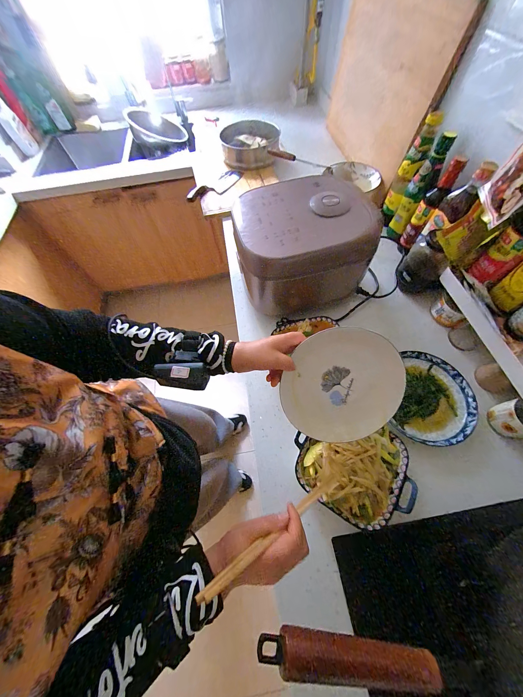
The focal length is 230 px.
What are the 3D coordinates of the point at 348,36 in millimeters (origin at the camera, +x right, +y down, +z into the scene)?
(335, -1206, 893)

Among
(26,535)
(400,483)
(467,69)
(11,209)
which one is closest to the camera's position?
(26,535)

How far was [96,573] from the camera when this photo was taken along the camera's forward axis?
21.5 centimetres

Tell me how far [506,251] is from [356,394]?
0.385 m

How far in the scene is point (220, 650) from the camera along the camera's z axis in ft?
4.010

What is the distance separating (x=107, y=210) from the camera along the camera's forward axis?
1.099m

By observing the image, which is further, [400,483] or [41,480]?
[400,483]

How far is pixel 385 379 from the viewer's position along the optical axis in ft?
1.266

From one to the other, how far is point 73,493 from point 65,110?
1916mm

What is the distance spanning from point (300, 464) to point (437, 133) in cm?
84.0

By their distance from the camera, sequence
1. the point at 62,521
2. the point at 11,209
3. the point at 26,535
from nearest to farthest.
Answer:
the point at 26,535 < the point at 62,521 < the point at 11,209

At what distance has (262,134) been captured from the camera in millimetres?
1008

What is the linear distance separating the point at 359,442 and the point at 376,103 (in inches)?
55.33

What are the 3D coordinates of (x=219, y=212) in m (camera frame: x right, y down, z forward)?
(-0.155, -0.503, 0.855)

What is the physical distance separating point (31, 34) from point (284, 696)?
10.339 feet

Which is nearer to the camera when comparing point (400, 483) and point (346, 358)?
point (346, 358)

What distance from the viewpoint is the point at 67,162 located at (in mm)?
1496

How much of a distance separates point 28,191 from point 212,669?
246.0 centimetres

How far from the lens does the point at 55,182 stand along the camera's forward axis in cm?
102.8

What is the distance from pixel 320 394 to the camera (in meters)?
0.401

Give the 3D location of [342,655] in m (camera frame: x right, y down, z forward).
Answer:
(0.078, 0.296, 0.223)

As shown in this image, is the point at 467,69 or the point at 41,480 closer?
the point at 41,480

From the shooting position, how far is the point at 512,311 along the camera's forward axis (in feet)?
1.499
